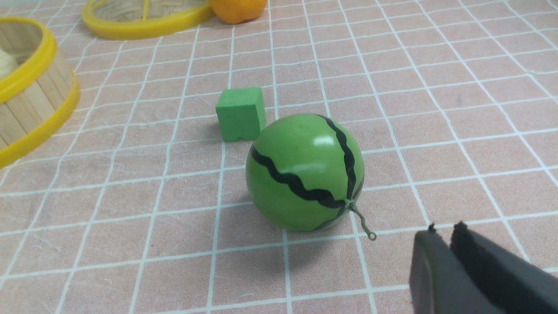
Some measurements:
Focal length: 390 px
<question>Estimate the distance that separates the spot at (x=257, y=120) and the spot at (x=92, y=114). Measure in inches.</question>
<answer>7.5 inches</answer>
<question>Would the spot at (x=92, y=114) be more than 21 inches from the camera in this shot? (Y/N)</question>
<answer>N</answer>
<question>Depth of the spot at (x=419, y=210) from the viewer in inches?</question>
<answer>10.8 inches</answer>
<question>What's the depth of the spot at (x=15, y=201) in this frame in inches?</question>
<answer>12.8 inches</answer>
